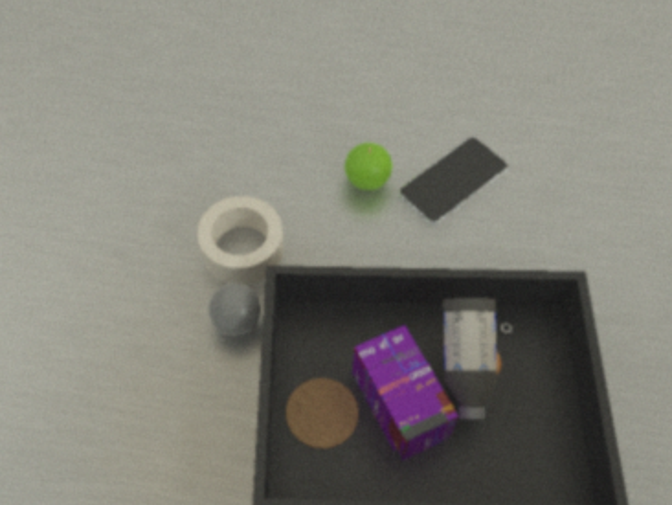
> I want to know how far the coaster at pixel <322, 414> is from the camera. In mm, please. Digits only.
1015
> How far off is the coaster at pixel <322, 414> from the phone at pixel <452, 180>, in mm? Digits only.
397
> How far are pixel <432, 439> and the ball at pixel <234, 309> from each other, in mm? Digits only.
283
